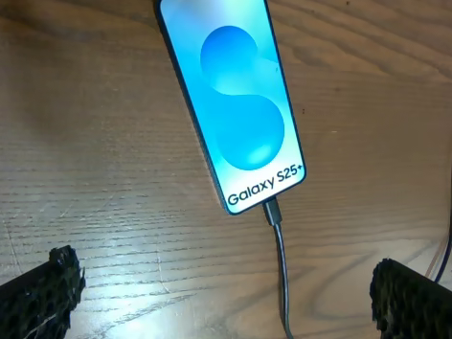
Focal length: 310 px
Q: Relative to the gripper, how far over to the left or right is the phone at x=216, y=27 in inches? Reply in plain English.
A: About 0.2in left, I think.
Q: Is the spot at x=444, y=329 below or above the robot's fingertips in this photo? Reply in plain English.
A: In the photo, the spot at x=444, y=329 is below the robot's fingertips.
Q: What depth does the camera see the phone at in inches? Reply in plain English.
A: 7.9in or so.
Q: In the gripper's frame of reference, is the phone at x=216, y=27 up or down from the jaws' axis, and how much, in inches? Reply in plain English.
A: It's 2.6in up.
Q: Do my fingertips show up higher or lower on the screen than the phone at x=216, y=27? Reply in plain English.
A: The fingertips are lower in the image.
